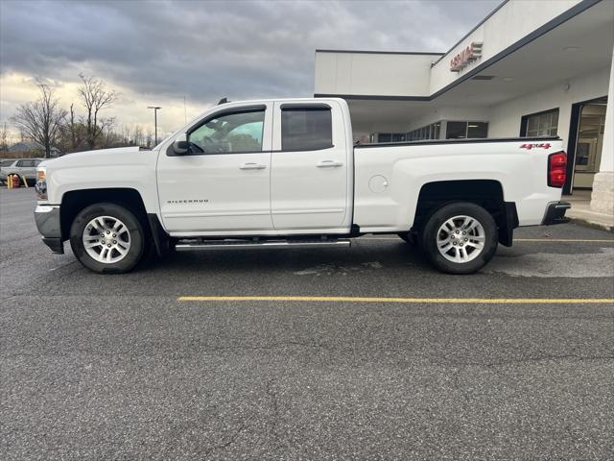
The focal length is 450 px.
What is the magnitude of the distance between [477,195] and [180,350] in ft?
13.3

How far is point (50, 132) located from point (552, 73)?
168 feet

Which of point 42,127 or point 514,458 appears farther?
point 42,127

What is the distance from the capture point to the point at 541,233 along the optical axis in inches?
341

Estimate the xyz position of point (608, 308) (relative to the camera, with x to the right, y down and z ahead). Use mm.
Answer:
(3003, 778, 4469)

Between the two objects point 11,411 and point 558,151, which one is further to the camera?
point 558,151

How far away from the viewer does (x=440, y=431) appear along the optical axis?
2514mm

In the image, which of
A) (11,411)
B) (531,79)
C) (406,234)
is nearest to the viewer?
(11,411)

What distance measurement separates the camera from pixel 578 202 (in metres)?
13.6

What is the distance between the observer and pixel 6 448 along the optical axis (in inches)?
94.2

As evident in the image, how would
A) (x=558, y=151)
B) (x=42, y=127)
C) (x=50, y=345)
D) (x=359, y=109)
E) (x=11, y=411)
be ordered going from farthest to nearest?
(x=42, y=127), (x=359, y=109), (x=558, y=151), (x=50, y=345), (x=11, y=411)

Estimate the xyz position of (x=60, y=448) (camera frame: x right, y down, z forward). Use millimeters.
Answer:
(-1314, 1166, 2398)

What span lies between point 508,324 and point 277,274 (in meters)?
2.79

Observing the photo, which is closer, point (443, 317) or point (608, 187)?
point (443, 317)

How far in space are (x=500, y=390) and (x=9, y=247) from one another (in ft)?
25.8

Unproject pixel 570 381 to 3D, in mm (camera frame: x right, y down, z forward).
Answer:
(1788, 1026, 3049)

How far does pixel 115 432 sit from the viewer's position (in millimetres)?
2537

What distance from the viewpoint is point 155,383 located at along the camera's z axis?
3.05 meters

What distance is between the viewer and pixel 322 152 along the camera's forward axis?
5395 millimetres

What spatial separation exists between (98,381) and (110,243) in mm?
2938

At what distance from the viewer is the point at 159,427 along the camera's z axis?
8.44 ft

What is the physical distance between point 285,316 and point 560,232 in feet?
22.6

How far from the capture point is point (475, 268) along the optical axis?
5590 mm
